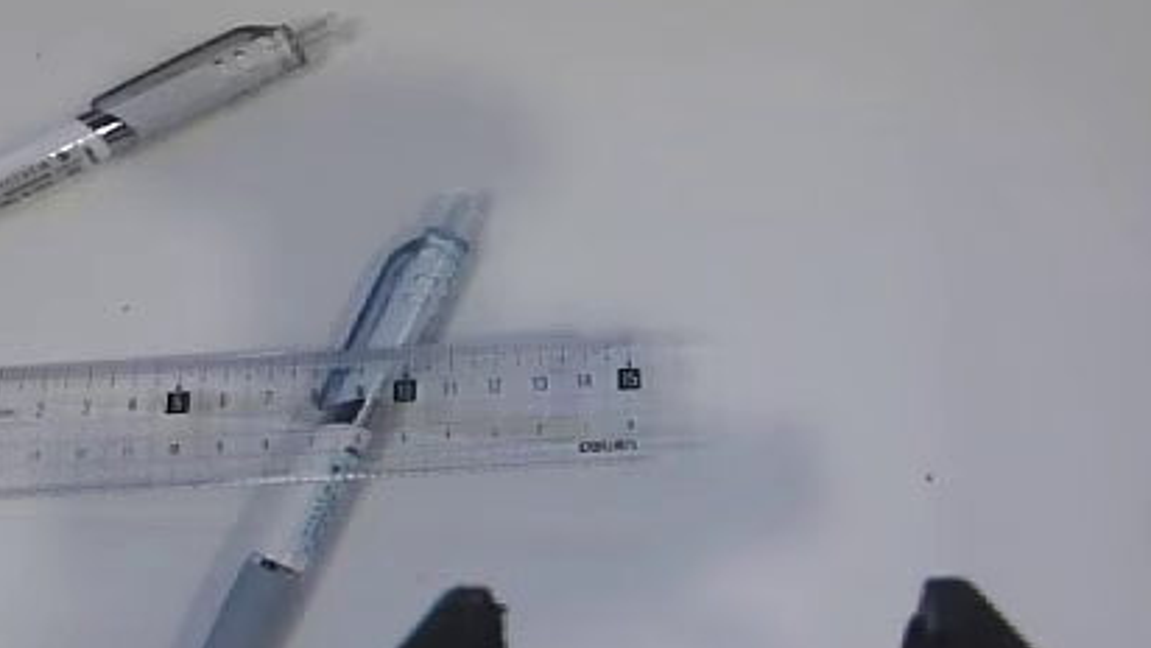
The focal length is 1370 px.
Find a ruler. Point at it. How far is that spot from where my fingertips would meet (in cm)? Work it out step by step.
Where the fingertips would meet: pixel (699, 623), depth ≈ 12.1 cm
Ruler: pixel (233, 417), depth ≈ 30.4 cm
Forward = object depth - fingertip depth = 30.4 - 12.1 = 18.3 cm
Right of the fingertips ≈ -10.5 cm
Down from the fingertips ≈ -0.7 cm
Distance = √(forward² + right² + down²) = √(18.3² + (-10.5)² + (-0.7)²) = 21.1 cm
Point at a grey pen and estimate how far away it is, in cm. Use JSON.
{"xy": [406, 305], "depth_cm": 31.2}
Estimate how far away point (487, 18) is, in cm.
34.5
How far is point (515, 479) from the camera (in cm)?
31.3
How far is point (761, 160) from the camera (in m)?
0.342
